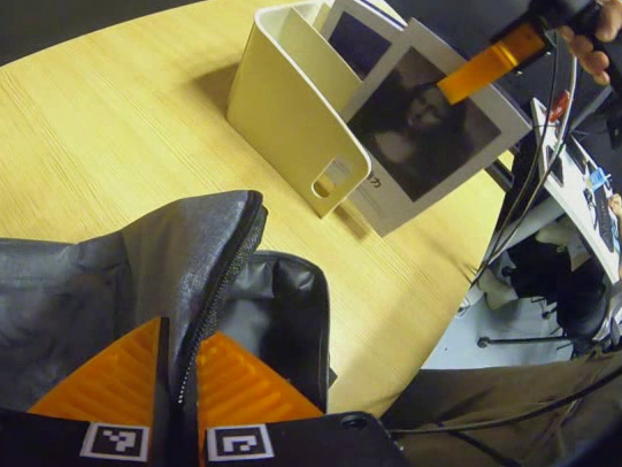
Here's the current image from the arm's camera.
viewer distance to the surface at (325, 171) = 0.458 m.
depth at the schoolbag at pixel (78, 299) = 0.300 m.
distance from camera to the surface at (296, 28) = 0.421 m.
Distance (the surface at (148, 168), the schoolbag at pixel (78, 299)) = 0.214 m.
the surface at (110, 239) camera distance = 0.340 m.
